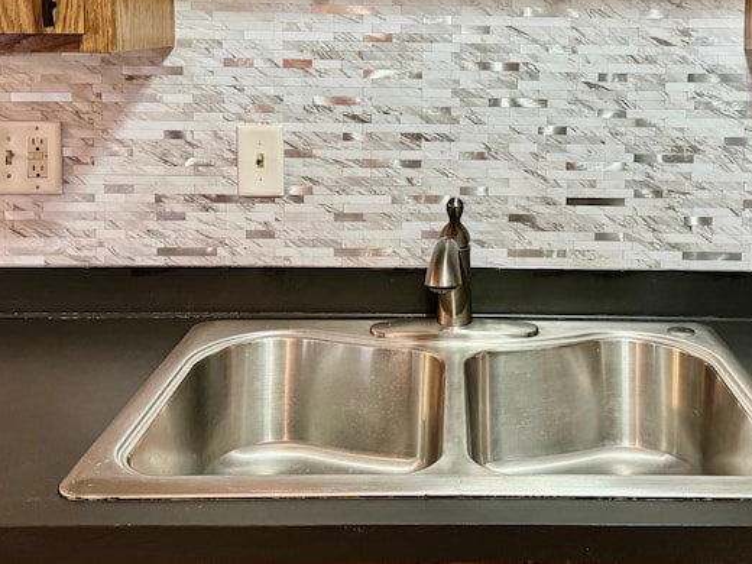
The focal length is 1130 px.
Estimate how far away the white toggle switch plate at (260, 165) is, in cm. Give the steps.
Edge pixels: (260, 124), (260, 197)
Actual span ≈ 11.4 cm
Span in the image = 197 − 124 = 73 px
Distance = focal length × actual span ÷ span in the image = 1130 × 11.4 ÷ 73 = 176.5 cm
